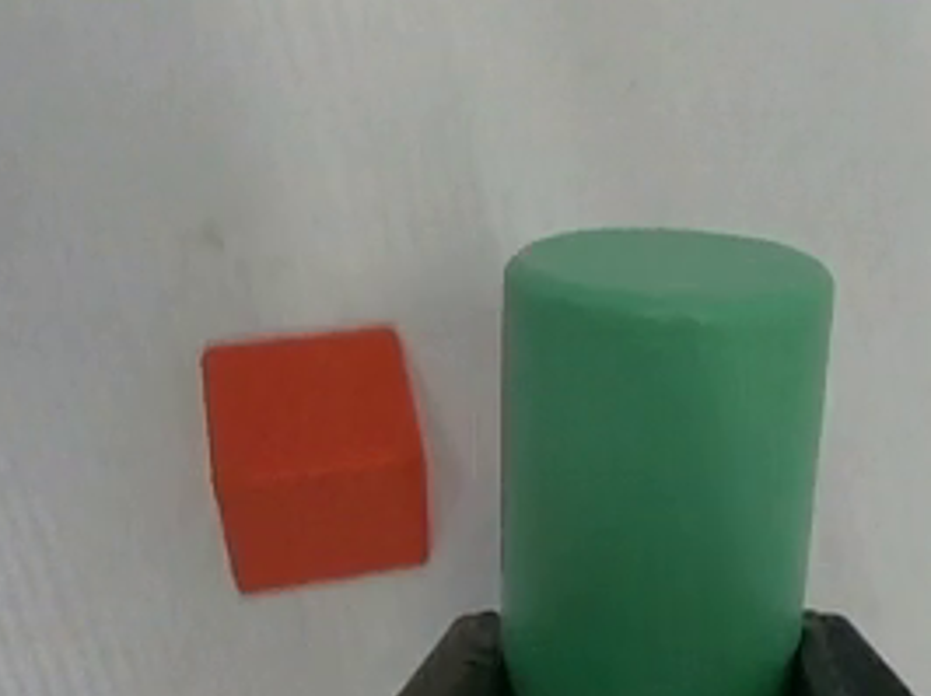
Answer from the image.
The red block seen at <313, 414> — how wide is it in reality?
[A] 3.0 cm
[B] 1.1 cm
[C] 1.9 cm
[A]
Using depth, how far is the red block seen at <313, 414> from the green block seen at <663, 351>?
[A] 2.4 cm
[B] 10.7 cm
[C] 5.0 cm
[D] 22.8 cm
[B]
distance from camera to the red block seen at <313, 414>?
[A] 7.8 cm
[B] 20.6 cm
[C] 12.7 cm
[B]
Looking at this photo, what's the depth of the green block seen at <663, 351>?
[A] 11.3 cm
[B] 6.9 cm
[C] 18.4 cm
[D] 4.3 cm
[A]
